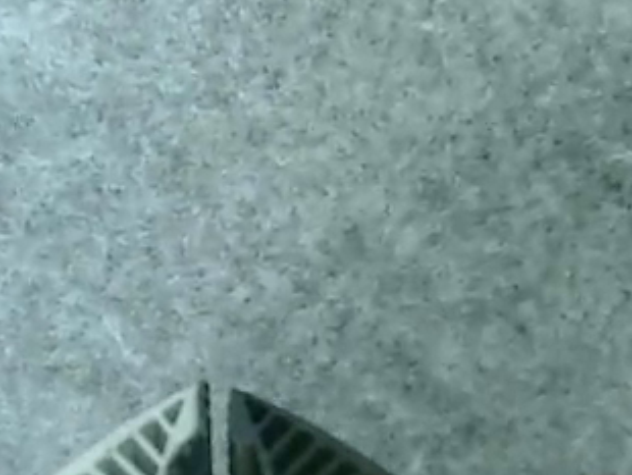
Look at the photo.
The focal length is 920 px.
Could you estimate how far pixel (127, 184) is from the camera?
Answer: 15.6cm
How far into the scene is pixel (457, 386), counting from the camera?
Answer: 17.0cm
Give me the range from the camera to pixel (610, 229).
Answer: 17.6cm
